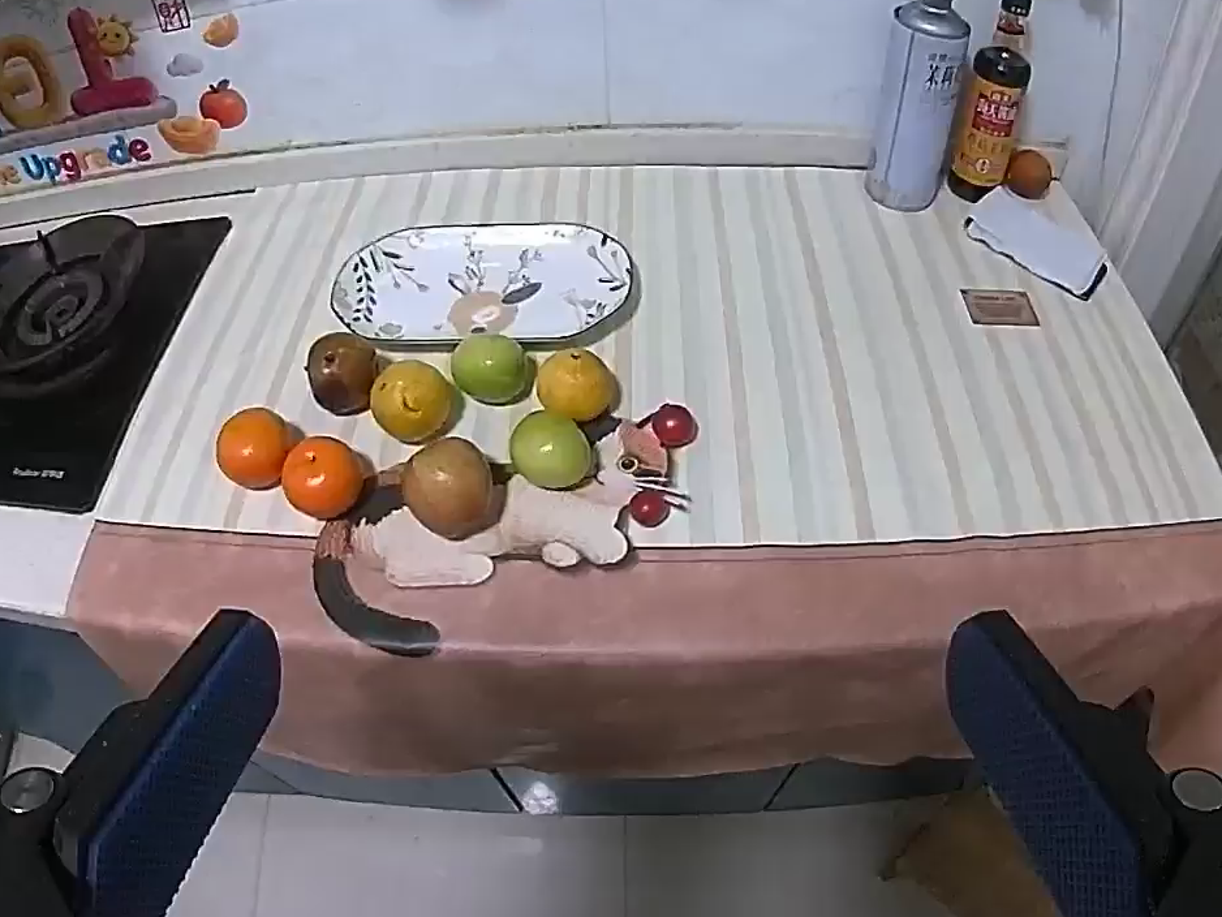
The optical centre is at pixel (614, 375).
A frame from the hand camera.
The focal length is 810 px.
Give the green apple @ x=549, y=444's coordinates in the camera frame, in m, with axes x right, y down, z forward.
(-0.045, 0.042, 0.577)
